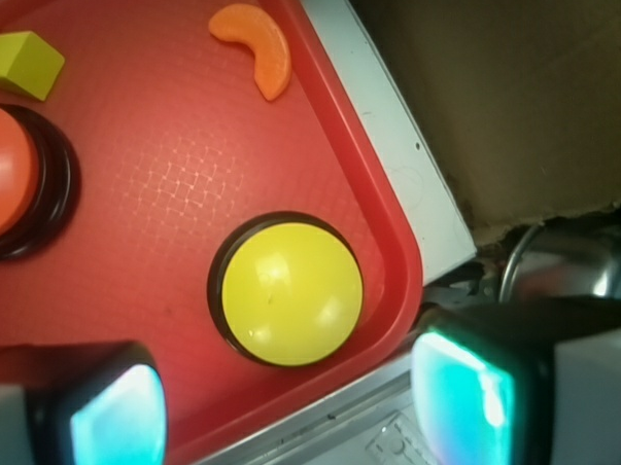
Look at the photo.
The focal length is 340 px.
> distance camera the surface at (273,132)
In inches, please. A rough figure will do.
8in.
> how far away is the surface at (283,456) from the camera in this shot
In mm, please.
177mm.
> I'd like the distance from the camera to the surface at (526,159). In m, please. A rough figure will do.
0.18m.
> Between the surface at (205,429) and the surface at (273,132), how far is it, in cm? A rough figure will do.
17cm.
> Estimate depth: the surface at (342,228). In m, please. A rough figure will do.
0.20m.
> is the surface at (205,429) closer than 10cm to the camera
Nope.
